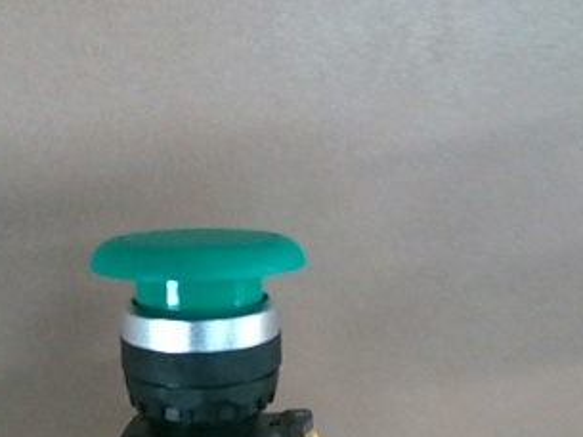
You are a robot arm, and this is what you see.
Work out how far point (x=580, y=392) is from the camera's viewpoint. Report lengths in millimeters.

around 257 millimeters

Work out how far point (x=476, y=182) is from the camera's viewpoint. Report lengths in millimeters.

around 243 millimeters

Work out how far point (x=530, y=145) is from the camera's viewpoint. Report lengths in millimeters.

around 242 millimeters

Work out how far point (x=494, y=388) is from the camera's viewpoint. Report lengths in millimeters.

around 255 millimeters

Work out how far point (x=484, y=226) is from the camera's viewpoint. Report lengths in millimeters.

around 245 millimeters

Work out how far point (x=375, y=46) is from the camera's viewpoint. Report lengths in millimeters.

around 234 millimeters

